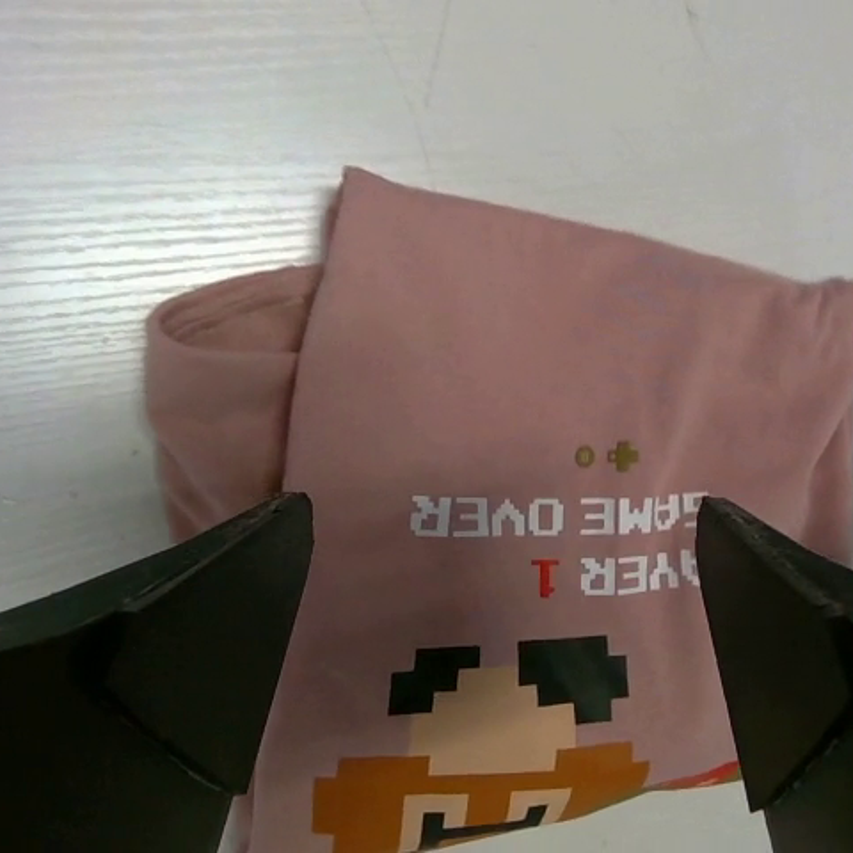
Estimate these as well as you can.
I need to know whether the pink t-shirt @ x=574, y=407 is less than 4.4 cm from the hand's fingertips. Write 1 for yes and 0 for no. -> 0
